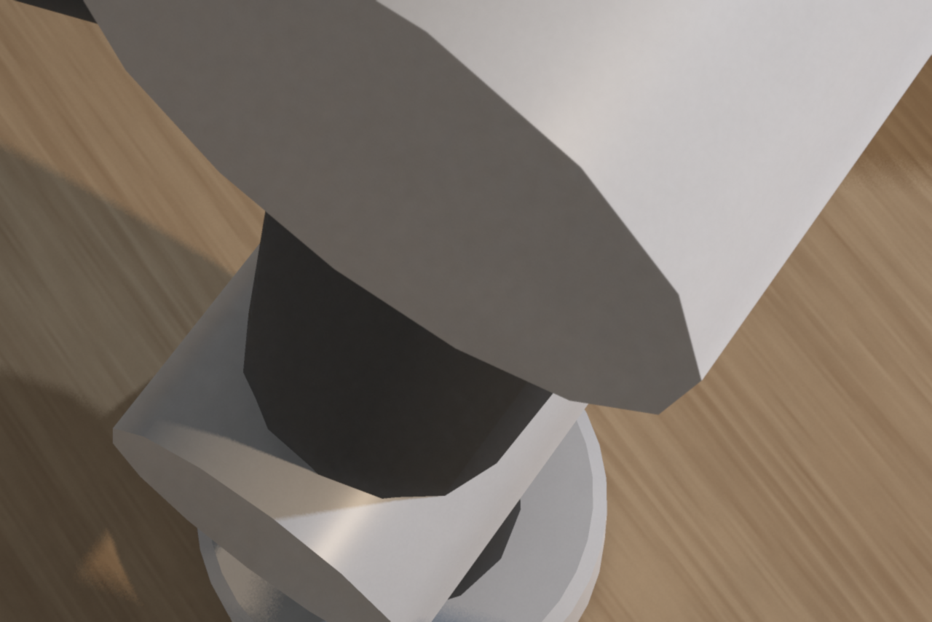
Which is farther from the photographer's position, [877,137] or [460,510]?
[877,137]

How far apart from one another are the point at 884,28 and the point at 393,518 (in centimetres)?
27.8

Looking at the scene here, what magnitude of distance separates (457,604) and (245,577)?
6.0cm

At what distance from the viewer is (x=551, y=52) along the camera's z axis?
0.710ft

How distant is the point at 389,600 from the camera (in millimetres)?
506

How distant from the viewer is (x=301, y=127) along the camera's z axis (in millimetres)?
258

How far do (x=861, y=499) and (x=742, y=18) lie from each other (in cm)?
45.3

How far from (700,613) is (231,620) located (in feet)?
0.45

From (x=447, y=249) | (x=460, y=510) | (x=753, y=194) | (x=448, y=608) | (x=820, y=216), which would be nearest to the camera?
(x=753, y=194)

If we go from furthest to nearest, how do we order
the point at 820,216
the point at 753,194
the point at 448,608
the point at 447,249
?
the point at 820,216 > the point at 448,608 > the point at 447,249 > the point at 753,194

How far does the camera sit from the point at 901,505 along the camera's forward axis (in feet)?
2.17

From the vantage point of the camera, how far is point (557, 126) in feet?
0.71

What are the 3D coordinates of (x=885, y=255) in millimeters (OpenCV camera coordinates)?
(130, -17, 690)

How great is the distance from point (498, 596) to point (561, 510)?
30 millimetres

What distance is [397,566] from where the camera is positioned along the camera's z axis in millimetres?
505

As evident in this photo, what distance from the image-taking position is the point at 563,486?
0.63 meters

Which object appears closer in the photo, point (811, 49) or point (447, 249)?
point (811, 49)

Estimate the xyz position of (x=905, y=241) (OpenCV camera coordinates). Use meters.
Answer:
(0.137, -0.022, 0.691)

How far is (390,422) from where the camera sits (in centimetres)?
42.6

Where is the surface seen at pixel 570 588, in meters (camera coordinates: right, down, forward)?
(0.029, 0.077, 0.620)

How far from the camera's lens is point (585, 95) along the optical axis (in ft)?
0.71

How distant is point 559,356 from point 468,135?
4.9 centimetres
